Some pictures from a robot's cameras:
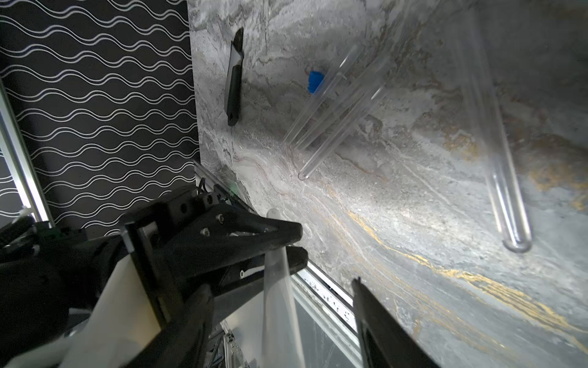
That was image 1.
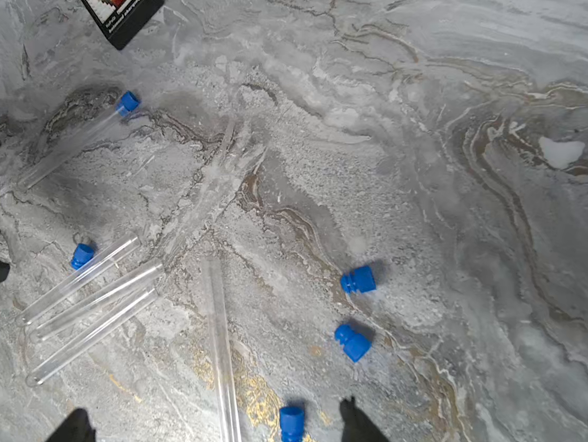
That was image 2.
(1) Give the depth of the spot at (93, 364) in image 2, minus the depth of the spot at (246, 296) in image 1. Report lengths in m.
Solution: 0.139 meters
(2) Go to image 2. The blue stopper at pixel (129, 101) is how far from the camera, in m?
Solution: ~0.321 meters
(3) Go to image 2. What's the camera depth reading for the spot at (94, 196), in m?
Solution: ~0.315 meters
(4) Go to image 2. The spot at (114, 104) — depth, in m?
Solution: ~0.334 meters
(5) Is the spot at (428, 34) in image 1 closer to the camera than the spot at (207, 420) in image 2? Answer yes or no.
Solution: yes
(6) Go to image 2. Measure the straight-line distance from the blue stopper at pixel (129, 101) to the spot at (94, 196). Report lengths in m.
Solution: ~0.092 meters
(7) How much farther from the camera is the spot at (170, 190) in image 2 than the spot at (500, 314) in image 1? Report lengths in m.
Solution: 0.147 meters
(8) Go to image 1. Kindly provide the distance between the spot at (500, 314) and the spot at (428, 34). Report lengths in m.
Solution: ~0.204 meters
